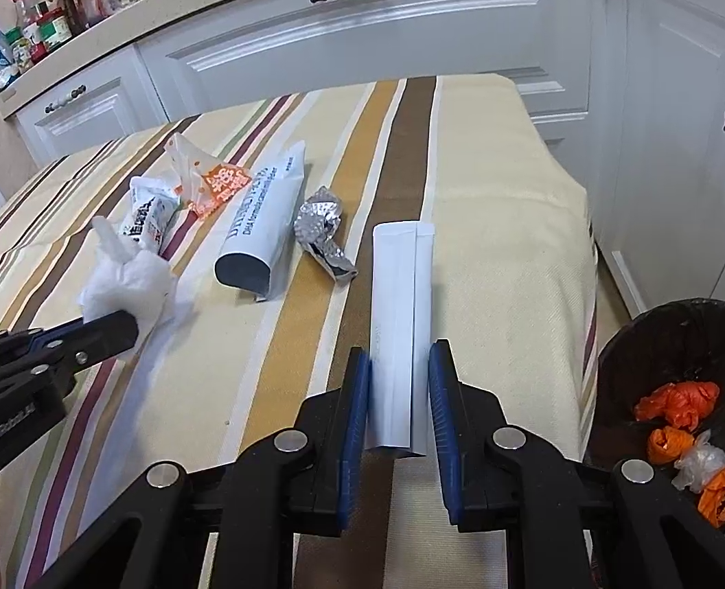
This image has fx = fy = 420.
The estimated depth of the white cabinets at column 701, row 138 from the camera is 36.5cm.
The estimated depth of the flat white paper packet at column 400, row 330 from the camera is 13.1cm.
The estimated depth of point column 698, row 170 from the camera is 39.1cm.
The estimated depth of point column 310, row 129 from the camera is 33.8cm.
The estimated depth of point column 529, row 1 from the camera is 50.4cm.
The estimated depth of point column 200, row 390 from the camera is 17.8cm.
